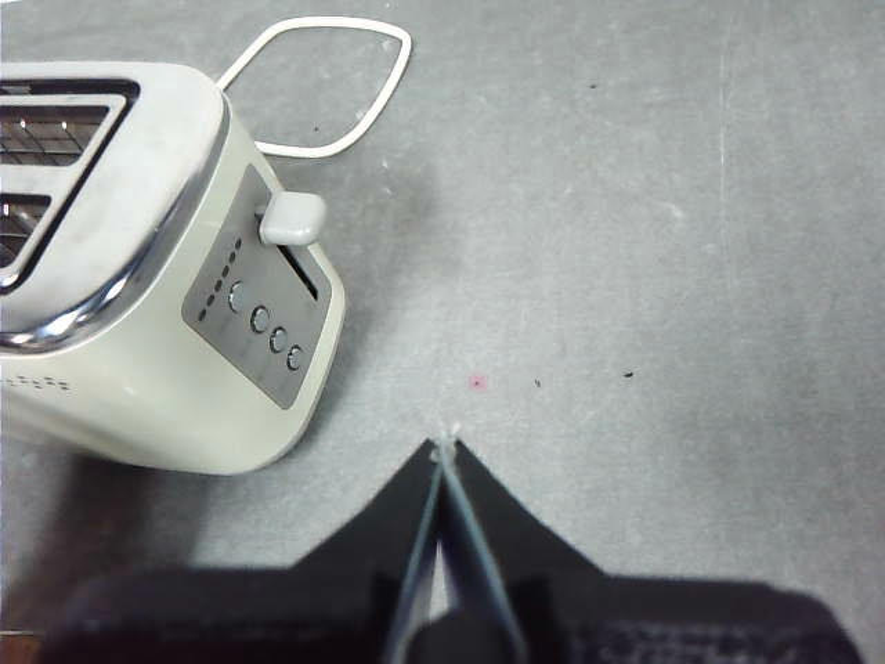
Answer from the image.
the button at x=259, y=317 left-right relation to gripper:
left
the toaster horizontal offset from tool tip (mm):
left 109
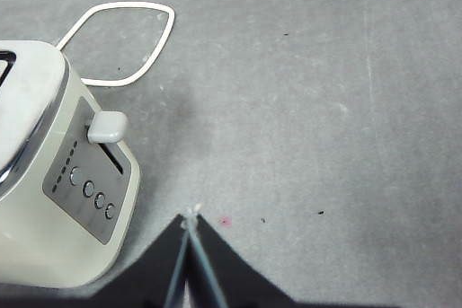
the toaster left-right relation to gripper:
left
the button at x=87, y=189 horizontal offset from tool tip (mm):
left 84
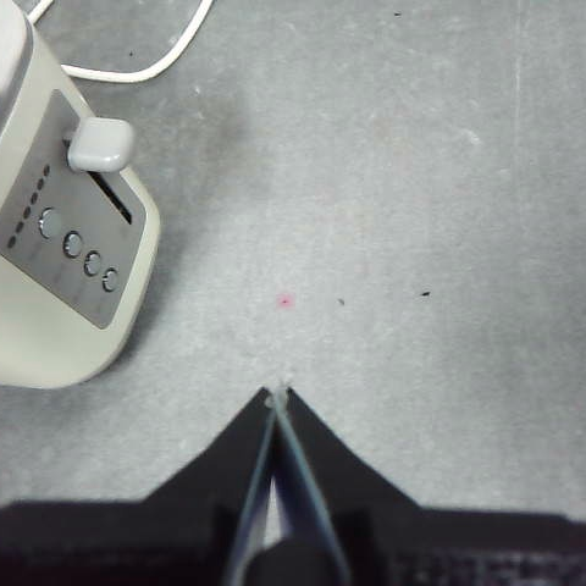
the button at x=49, y=222 left-right relation to gripper:
left
the toaster horizontal offset from tool tip (mm):
left 114
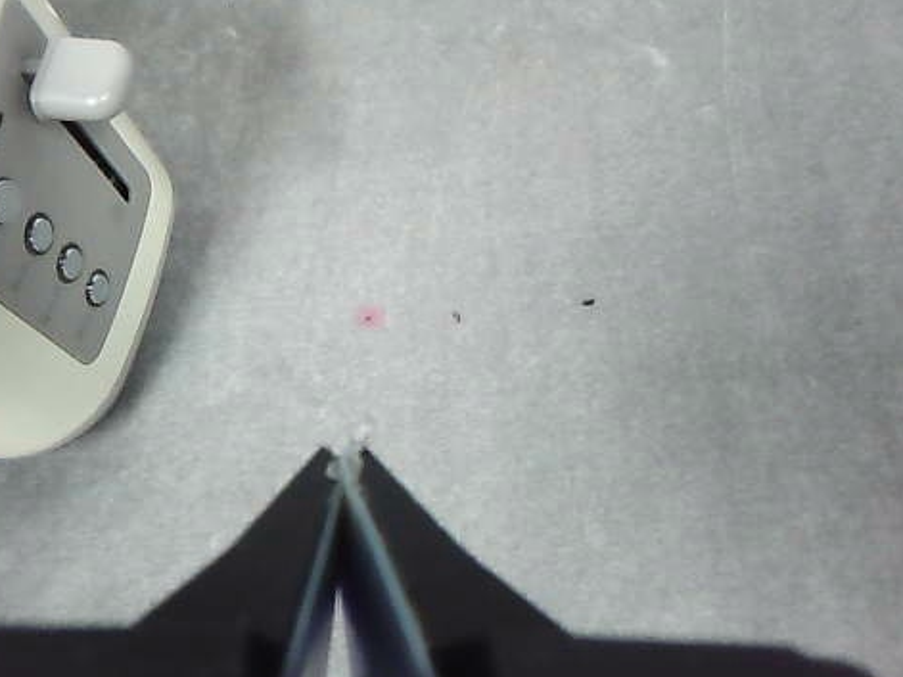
the button at x=4, y=202 left-right relation to gripper:
left
